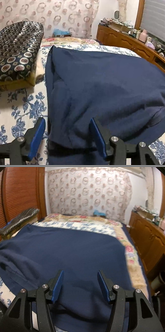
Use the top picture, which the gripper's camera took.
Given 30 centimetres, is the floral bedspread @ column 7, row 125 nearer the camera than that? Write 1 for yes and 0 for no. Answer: 1
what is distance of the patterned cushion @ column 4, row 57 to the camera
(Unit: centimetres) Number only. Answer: 13.5
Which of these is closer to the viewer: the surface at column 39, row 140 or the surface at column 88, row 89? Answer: surface at column 39, row 140
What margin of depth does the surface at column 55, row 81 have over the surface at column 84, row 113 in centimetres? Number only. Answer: 3.9
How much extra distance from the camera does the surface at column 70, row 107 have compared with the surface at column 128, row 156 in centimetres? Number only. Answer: 7.8
